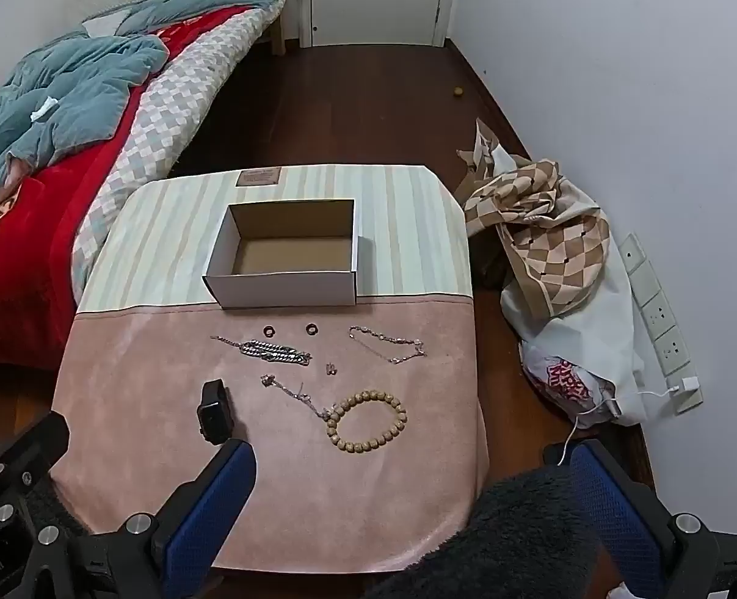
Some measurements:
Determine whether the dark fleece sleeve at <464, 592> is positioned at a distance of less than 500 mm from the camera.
yes
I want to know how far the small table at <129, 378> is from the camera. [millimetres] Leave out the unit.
415
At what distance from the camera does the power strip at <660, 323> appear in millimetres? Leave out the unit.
664
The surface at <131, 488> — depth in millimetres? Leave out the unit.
341
